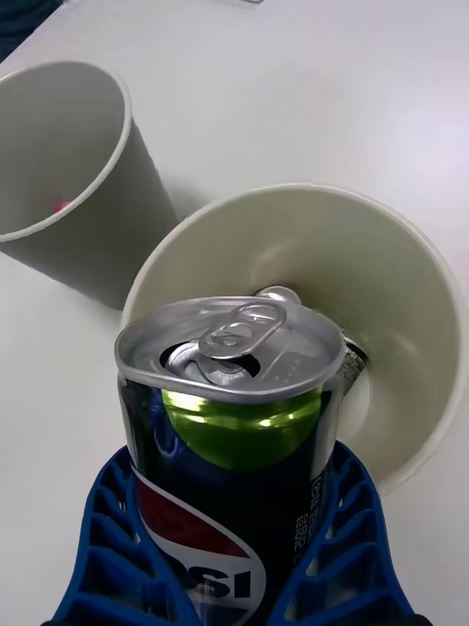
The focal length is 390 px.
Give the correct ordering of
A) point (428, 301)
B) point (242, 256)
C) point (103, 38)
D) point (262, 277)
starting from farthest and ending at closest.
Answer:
point (103, 38) > point (262, 277) > point (242, 256) > point (428, 301)

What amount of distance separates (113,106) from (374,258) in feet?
0.984

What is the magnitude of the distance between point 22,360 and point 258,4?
2.330 ft

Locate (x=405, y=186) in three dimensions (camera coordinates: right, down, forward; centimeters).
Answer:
(22.4, -16.7, 49.0)

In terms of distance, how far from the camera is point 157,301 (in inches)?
11.06

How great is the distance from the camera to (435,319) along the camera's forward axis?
10.23 inches

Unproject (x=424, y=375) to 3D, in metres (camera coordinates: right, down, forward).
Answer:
(0.146, 0.044, 0.287)

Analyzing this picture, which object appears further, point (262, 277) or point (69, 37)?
point (69, 37)

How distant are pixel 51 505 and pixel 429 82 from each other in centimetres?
74.3

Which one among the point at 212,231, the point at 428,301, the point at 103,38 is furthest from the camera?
the point at 103,38

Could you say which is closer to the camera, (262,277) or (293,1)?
(262,277)

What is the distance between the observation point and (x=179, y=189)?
0.569 meters

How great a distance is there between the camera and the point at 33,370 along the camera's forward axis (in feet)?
1.701

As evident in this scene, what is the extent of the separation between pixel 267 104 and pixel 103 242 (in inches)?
15.12

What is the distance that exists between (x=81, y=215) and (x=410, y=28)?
1.923ft

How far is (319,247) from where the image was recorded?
0.320 metres

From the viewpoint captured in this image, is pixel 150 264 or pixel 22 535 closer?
pixel 150 264

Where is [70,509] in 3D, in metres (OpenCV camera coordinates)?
(-0.185, 0.224, 0.440)

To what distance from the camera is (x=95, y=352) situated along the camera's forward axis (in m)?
0.510

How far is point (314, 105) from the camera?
56.5 centimetres

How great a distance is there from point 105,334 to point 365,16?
63.5 centimetres

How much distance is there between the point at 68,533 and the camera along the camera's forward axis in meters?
0.430

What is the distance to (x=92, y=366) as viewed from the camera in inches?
19.83
